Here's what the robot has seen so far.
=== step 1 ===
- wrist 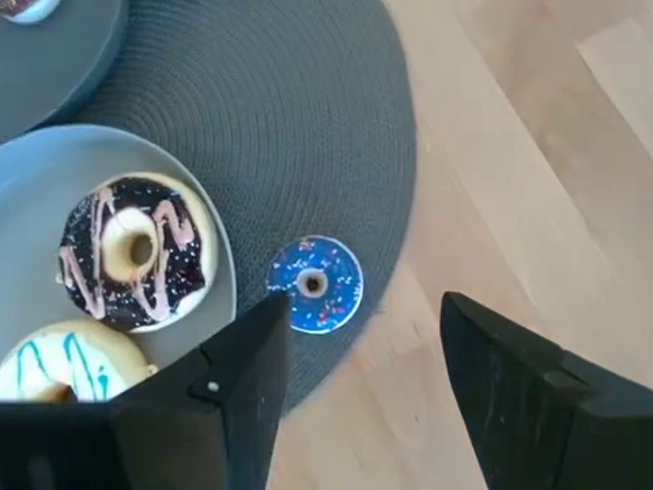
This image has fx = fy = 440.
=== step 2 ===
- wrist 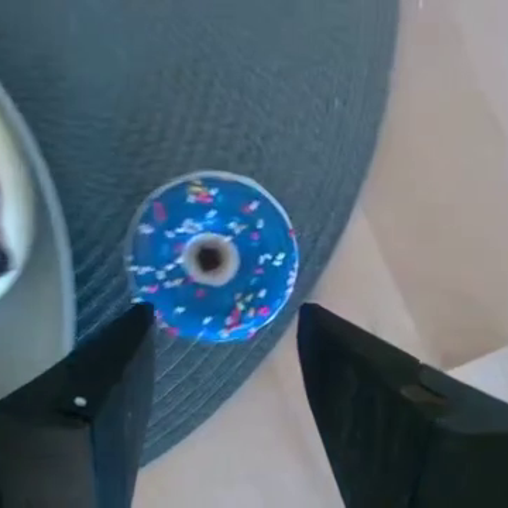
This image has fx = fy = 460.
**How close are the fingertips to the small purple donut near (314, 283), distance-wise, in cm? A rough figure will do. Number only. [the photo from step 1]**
12

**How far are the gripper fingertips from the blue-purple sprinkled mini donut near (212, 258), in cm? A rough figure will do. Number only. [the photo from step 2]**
3

